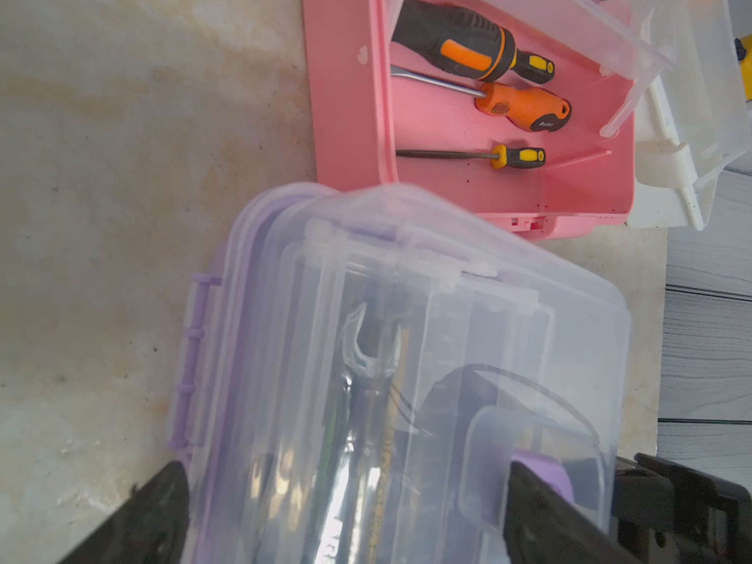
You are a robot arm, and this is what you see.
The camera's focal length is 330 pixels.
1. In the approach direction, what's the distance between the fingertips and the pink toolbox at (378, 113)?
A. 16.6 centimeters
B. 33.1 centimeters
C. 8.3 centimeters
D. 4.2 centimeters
C
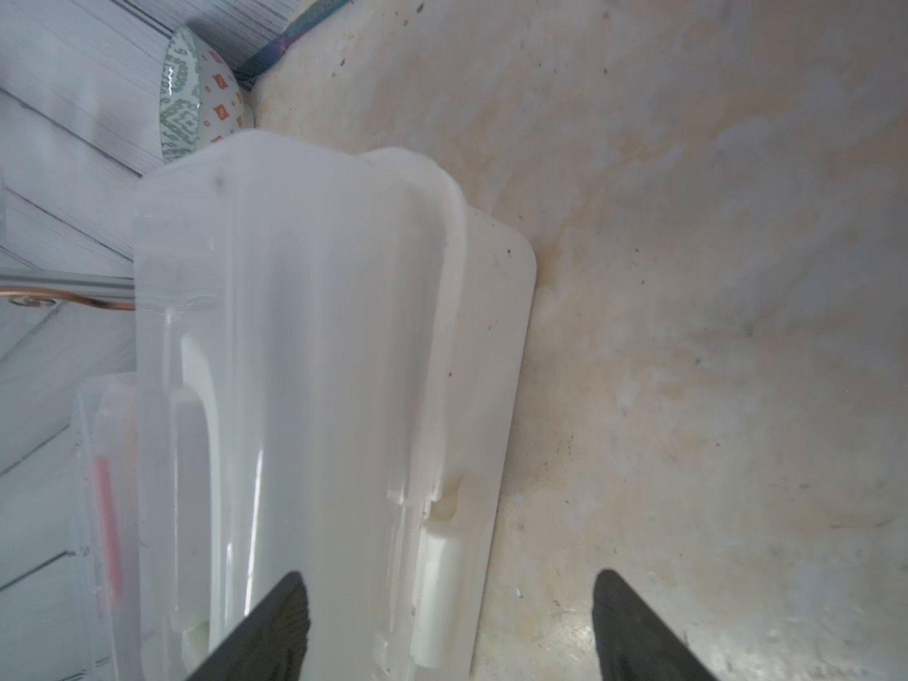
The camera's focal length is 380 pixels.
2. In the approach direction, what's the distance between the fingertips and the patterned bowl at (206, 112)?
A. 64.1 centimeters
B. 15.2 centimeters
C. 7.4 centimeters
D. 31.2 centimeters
D
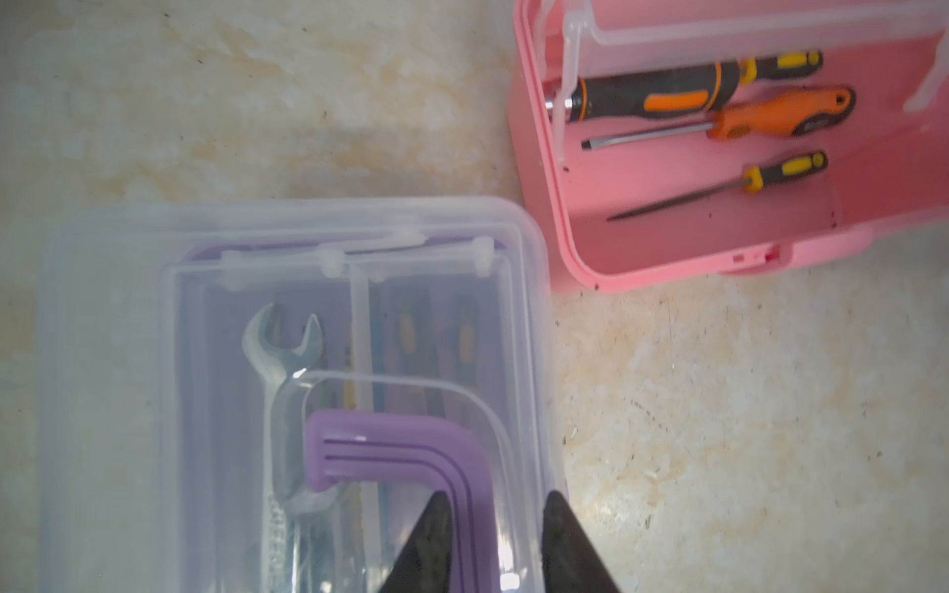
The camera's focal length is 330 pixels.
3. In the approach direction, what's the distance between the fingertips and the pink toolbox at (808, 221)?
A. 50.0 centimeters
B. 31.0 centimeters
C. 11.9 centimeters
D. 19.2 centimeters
D
